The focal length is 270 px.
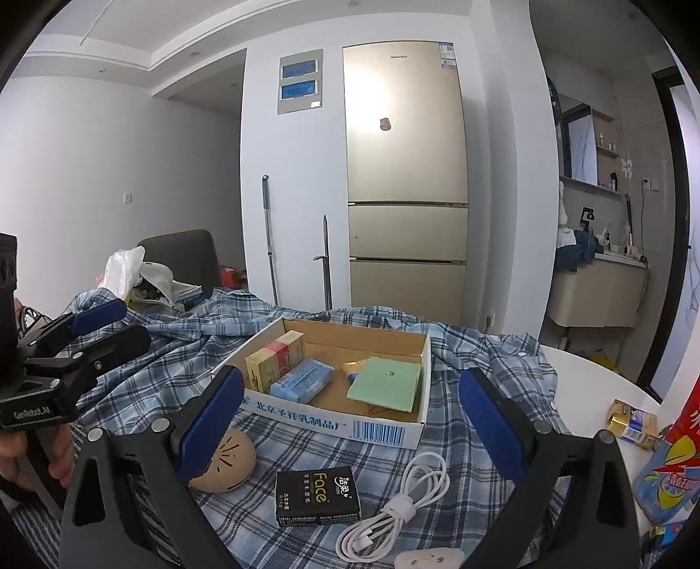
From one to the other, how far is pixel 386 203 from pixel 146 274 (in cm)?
93.3

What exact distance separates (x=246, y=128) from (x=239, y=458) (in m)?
2.061

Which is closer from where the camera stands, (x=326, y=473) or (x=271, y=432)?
(x=326, y=473)

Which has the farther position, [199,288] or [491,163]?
[491,163]

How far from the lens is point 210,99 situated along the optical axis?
7.530 ft

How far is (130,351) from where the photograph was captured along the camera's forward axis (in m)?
0.112

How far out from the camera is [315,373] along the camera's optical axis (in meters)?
0.319

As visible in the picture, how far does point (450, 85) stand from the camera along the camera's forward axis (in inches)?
33.21

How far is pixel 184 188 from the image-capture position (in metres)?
2.466

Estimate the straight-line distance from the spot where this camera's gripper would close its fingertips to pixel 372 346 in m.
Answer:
0.278

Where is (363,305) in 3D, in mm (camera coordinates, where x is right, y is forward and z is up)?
(68, 1262, -60)

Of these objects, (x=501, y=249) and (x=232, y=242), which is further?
(x=232, y=242)

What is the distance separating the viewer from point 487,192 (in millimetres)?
1416

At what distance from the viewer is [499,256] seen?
1.294 metres

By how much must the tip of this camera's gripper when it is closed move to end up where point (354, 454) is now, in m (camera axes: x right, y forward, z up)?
(0.004, 0.094, -0.119)

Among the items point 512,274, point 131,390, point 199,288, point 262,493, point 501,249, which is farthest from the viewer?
point 501,249

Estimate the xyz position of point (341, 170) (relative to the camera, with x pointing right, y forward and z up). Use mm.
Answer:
(-46, 1566, 769)

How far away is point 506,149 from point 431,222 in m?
0.620

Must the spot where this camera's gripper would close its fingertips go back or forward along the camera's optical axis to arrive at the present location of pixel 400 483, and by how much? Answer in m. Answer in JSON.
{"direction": "forward", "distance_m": 0.059}

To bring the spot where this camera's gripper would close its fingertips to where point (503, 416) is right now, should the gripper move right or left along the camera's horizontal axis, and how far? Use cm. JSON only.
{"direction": "right", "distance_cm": 4.9}

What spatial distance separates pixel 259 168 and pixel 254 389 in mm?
1781

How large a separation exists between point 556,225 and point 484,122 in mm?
811

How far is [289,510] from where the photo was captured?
0.146m

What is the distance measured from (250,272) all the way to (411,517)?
1.993 metres

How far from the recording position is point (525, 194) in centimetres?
98.0

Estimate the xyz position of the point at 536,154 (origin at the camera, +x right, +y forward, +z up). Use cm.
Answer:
(87.0, 90.0, 64.0)

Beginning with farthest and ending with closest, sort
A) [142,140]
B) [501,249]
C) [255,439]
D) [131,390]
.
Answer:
[142,140] → [501,249] → [131,390] → [255,439]
